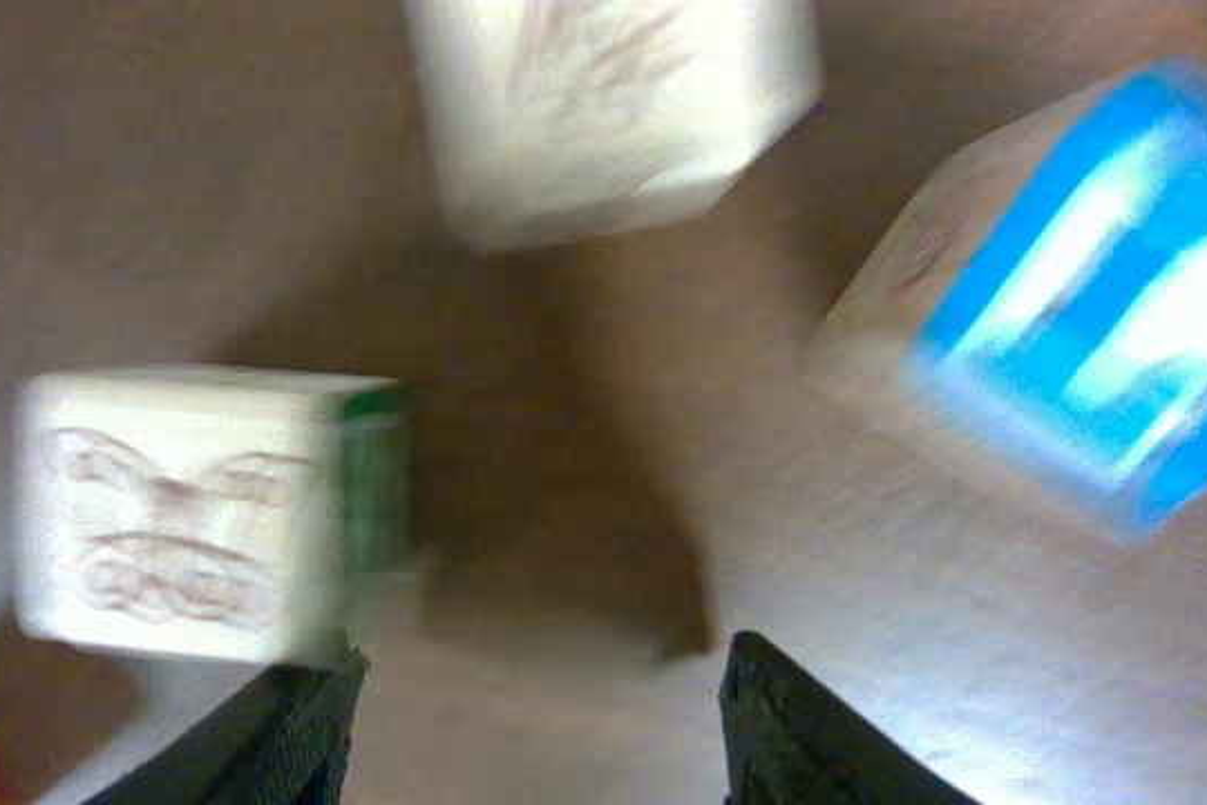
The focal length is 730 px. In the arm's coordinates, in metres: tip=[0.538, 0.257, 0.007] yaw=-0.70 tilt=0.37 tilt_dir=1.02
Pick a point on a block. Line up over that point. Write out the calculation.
Block: at (215, 488)
Spot straight below the gripper: (538, 628)
Offset right in the image ≈ -0.033 m
Offset up in the image ≈ 0.026 m
Image right, in the arm's axes = (cos(yaw), sin(yaw)) = (cos(-0.70), sin(-0.70)) = (0.765, -0.644)
Image up, in the arm's axes = (-sin(yaw), cos(yaw)) = (0.644, 0.765)
Move = offset right · image right + offset up · image up = -0.033 · (0.765, -0.644) + 0.026 · (0.644, 0.765) = (-0.009, 0.041) m
Goal = tip + move = (0.538, 0.257) + (-0.009, 0.041) = (0.529, 0.298) m
Length of the move = √((-0.009)² + 0.041²) = 0.042 m
Lined up before moving (within 0.02 m)? 0.042 ≥ 0.02, so no
